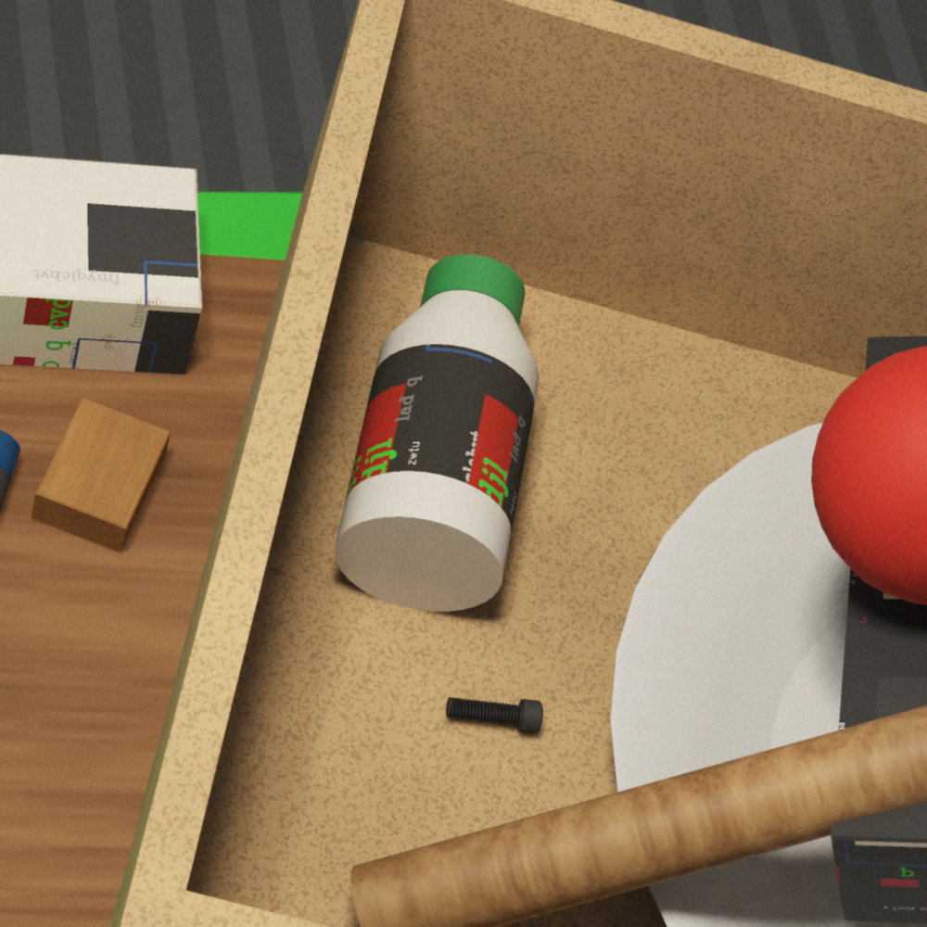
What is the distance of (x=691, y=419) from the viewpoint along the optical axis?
791mm

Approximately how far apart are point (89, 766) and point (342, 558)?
0.09 m

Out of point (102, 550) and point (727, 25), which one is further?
point (727, 25)

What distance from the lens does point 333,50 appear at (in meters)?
2.01

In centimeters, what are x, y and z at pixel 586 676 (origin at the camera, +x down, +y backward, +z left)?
(6.1, -73.4, -3.5)

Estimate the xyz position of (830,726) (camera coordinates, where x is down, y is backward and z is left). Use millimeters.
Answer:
(75, -739, -105)

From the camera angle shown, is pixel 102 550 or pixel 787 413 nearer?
pixel 102 550

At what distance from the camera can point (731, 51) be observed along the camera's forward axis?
71.4 cm

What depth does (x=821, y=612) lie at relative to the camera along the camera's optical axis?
0.76 metres

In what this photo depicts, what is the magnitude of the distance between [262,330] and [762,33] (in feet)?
4.68

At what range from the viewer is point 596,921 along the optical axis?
0.69 m

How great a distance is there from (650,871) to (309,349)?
0.517 ft

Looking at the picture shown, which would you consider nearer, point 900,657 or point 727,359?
point 900,657

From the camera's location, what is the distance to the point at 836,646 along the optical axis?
75.4 centimetres

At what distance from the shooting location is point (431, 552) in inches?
27.79

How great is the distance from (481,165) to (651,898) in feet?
0.72

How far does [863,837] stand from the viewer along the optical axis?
641mm

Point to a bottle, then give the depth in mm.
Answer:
(443, 444), 707 mm
